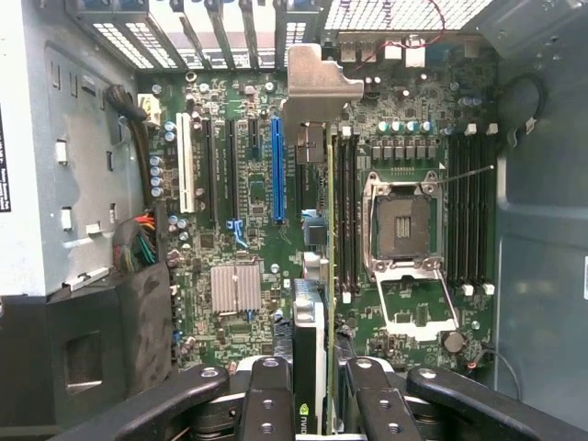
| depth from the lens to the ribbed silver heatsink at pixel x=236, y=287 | 33.3 centimeters. |
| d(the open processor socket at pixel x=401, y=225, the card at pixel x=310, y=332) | 23.9 centimeters. |
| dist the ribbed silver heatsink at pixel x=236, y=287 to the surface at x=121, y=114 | 17.2 centimeters. |
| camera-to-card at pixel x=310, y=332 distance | 12.4 centimeters. |
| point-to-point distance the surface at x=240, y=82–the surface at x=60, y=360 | 25.3 centimeters. |
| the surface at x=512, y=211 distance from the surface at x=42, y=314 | 36.0 centimeters. |
